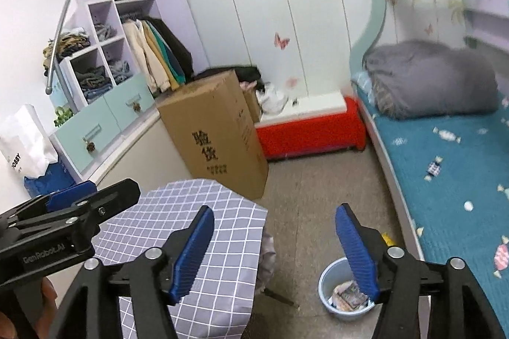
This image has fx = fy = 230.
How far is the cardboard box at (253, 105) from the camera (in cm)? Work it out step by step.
Physical size: about 24.2 cm
Edge pixels: (248, 90), (259, 121)
Size in pixels = sqrt((259 - 248)^2 + (121 - 90)^2) = 33 px
Depth = focal length * physical size / size in pixels = 230 * 24.2 / 33 = 168.7 cm
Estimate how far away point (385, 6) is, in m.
1.306
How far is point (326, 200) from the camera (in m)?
1.409
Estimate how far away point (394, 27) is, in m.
1.398
